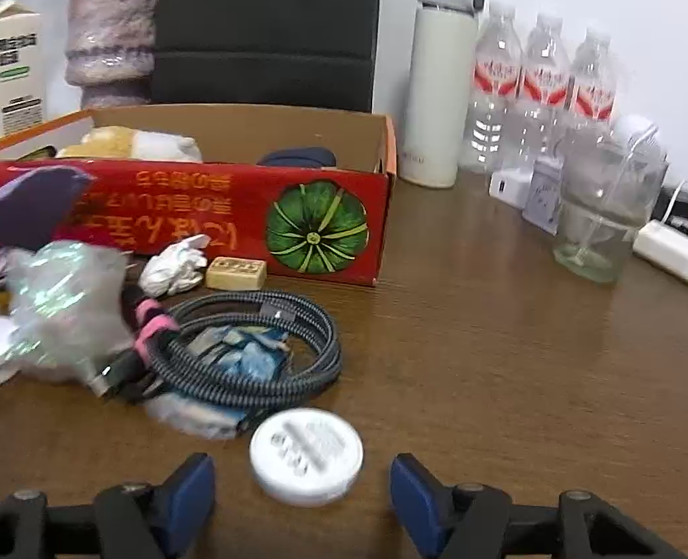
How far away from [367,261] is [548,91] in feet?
1.322

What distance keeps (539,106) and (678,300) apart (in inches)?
11.63

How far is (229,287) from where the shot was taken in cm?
27.6

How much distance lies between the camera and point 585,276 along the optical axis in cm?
35.9

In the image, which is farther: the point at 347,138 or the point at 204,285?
the point at 347,138

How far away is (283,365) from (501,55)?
498mm

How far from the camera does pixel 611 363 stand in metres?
0.258

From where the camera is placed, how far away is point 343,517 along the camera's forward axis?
15.5 centimetres

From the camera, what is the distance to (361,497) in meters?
0.163

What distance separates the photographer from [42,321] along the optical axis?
169 mm

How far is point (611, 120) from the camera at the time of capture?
543 mm

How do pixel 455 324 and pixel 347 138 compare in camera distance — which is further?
pixel 347 138

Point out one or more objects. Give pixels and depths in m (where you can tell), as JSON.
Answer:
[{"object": "glass", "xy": [600, 214]}, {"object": "paper wad", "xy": [173, 267], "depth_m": 0.259}, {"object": "red cardboard box", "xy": [169, 201], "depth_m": 0.277}, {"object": "flat white round lid", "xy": [306, 456], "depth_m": 0.166}, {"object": "coiled braided cable", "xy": [318, 336]}]

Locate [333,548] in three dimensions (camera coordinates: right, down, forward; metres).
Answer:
(-0.002, 0.087, 0.143)

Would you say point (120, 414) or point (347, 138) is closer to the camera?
point (120, 414)

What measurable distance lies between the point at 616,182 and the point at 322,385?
0.887 ft

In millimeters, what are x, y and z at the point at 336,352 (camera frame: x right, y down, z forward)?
(-3, 32, 219)

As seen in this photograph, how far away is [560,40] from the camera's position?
529 mm
